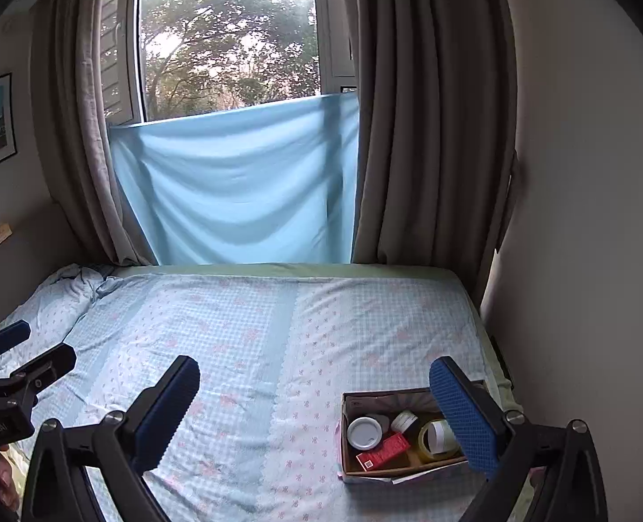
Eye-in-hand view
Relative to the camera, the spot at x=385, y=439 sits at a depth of 44.4 cm.
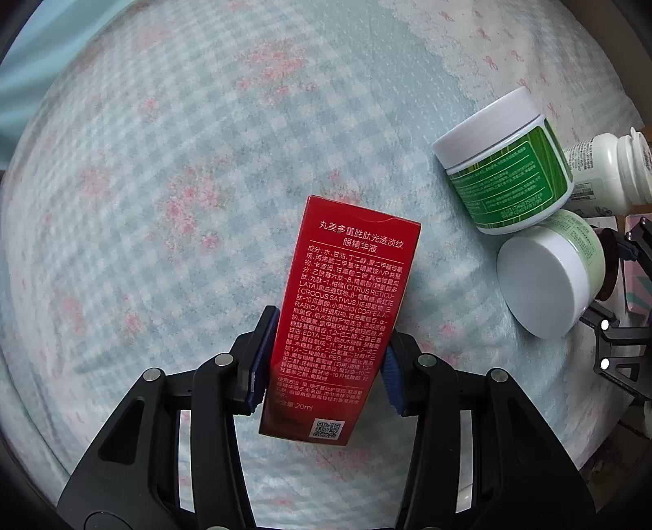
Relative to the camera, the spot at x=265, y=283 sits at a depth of 13.1 cm.
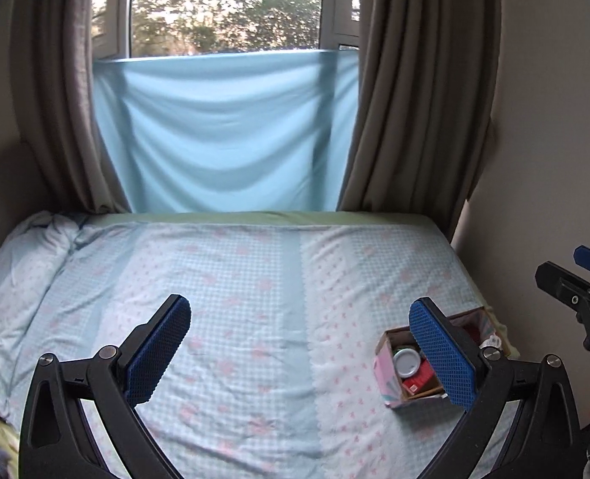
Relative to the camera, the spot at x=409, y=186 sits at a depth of 101.5 cm.
